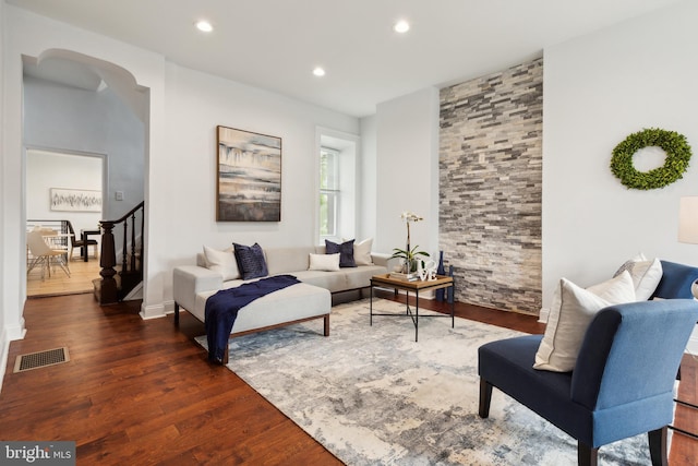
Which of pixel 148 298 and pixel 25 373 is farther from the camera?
pixel 148 298

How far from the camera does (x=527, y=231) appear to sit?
13.8 ft

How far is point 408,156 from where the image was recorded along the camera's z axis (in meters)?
5.24

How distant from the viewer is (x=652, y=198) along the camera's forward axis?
3.15 m

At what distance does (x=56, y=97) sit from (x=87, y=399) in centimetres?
605

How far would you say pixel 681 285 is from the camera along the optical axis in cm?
216

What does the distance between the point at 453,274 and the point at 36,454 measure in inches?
171

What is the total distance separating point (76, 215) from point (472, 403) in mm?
11418

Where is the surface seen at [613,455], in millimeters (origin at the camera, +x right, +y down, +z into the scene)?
(1240, 1043, 1660)

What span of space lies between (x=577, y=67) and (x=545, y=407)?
3.53 metres

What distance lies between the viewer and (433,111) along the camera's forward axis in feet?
16.4

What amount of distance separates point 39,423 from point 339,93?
4756 mm

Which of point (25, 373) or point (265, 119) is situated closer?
point (25, 373)

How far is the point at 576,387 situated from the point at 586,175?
9.57ft

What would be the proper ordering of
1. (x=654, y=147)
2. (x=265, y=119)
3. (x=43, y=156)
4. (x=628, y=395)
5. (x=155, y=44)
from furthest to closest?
(x=43, y=156) > (x=265, y=119) > (x=155, y=44) > (x=654, y=147) > (x=628, y=395)

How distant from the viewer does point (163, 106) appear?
3973 mm

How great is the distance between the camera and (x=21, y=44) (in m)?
3.15

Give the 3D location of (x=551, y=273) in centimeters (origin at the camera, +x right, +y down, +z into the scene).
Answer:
(218, 43, 381)

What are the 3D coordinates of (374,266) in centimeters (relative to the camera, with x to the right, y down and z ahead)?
(37, 49, 512)

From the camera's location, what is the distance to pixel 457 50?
388cm

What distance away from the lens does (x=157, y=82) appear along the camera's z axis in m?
3.93

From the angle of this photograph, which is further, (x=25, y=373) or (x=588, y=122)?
(x=588, y=122)

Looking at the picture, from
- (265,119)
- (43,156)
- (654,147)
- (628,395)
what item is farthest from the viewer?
(43,156)
